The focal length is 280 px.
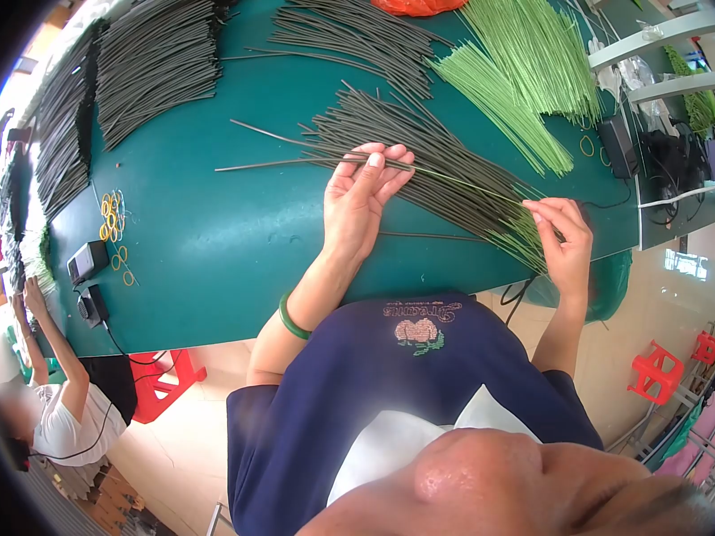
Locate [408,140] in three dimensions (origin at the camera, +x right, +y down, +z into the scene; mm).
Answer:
(66, -173, 338)

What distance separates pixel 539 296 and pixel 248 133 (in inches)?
30.97

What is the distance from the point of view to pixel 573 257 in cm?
25.1

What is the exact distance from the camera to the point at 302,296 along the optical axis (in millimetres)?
333

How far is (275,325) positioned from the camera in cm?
35.5

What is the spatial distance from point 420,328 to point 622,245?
0.519m

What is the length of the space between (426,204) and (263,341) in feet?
0.976

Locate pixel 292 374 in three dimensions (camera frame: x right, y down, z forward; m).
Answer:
(-0.065, 0.104, 0.250)

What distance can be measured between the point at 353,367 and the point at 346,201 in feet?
0.570

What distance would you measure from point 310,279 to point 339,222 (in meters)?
0.078

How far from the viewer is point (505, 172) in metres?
0.346

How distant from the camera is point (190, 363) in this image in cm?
103.2

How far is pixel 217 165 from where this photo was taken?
0.352 meters

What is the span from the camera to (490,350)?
9.66 inches

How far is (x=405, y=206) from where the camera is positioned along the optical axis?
0.386 m

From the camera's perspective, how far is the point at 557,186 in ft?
1.198

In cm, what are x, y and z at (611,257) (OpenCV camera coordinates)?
(74.1, -3.0, 54.7)

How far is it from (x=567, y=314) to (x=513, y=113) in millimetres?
324
